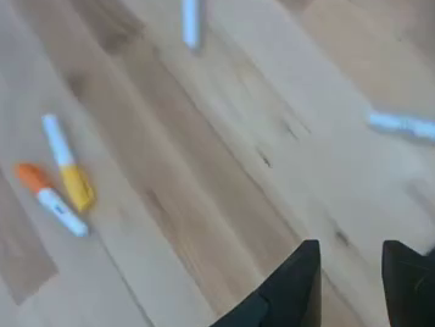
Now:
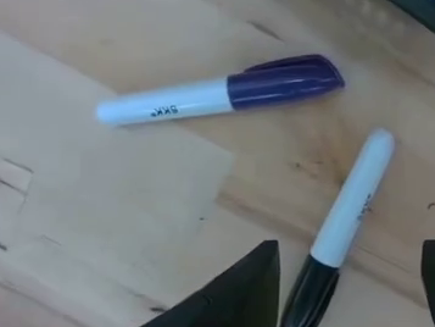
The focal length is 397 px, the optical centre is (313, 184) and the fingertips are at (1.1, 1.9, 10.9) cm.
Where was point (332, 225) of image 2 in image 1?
out of view
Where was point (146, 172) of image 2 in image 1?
[374, 157]
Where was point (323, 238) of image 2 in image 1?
out of view
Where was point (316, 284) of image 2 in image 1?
out of view
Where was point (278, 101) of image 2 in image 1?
out of view
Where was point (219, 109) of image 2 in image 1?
[434, 140]
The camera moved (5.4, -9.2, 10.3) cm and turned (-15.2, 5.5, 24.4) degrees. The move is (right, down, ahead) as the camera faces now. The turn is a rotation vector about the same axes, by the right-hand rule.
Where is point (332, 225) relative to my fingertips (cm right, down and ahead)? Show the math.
In image 1: out of view, so can't triangulate
Depth ≈ 14.0 cm
Right of the camera = (x − centre x) × depth / focal length = (332 − 313) × 14.0 / 397 = 0.7 cm
Down from the camera = (y − centre y) × depth / focal length = (225 − 184) × 14.0 / 397 = 1.4 cm
From the fingertips = (right, down, depth) − fingertips = (0.7, 1.4, 14.0) − (1.1, 1.9, 10.9) = (-0.4, -0.5, 3.1) cm
If I closed now, would that point be between the fingertips? no
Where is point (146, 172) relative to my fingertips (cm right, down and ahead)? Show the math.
In image 1: (374, 157)
Lens distortion: small
Without the rotation = (374, 157) rotated by (15.2, -5.5, -24.4) degrees = (298, 34)
Disparity in x = 298 − 146 = 152 px
Pixels from centre = 298 − 313 = -15 px
Depth = (focal length × move right − pixels from centre × move ahead) / disparity = (397 × 5.4 − (-15) × 10.3) / 152 = (2143.8 − (-154.5)) / 152 = 2298.3 / 152 = 15.1 cm
Right of the camera = (x − centre x) × depth / focal length = (146 − 313) × 15.1 / 397 = -6.4 cm
Down from the camera = (y − centre y) × depth / focal length = (172 − 184) × 15.1 / 397 = -0.5 cm
From the fingertips = (right, down, depth) − fingertips = (-6.4, -0.5, 15.1) − (1.1, 1.9, 10.9) = (-7.5, -2.4, 4.2) cm
If I closed now, would that point be between the fingertips? no
